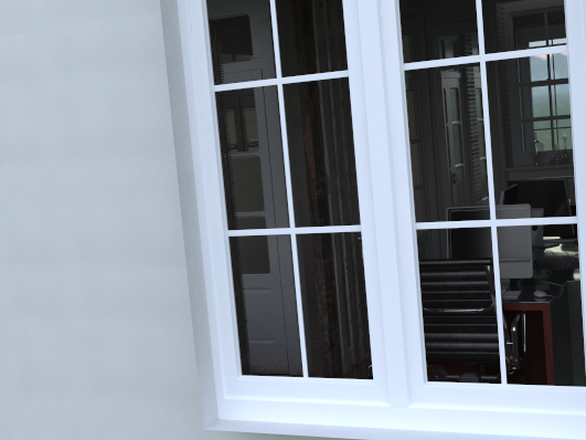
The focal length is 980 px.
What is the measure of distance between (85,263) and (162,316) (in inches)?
16.6

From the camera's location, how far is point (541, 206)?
7.15 m

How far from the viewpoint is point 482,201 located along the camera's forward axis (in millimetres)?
11008

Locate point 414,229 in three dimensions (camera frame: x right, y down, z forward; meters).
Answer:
(0.42, 0.03, 3.41)

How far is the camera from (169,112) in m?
3.86

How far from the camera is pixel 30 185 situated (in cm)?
417

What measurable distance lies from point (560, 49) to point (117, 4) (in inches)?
68.7

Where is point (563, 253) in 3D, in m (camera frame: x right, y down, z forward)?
(1.85, 0.23, 6.77)

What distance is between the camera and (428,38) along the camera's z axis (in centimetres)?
895

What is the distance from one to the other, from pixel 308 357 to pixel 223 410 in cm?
327

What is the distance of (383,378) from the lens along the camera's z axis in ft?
11.5

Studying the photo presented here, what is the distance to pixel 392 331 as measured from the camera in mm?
3457

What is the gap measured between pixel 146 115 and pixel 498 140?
5493 millimetres

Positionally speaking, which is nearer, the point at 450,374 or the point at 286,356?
the point at 450,374

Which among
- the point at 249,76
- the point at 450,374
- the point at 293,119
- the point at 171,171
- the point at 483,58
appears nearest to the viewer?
the point at 483,58

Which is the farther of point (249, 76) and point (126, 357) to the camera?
point (249, 76)

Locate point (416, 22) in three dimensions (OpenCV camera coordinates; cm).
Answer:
(111, -177, 885)

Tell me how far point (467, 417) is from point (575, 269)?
9.84 feet

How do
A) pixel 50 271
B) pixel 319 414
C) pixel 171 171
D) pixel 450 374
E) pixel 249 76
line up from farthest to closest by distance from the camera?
pixel 249 76
pixel 450 374
pixel 50 271
pixel 171 171
pixel 319 414

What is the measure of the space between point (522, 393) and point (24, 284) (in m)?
2.19

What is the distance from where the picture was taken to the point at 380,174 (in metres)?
3.40

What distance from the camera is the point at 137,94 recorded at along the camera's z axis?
3904 millimetres

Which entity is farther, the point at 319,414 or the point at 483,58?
the point at 319,414
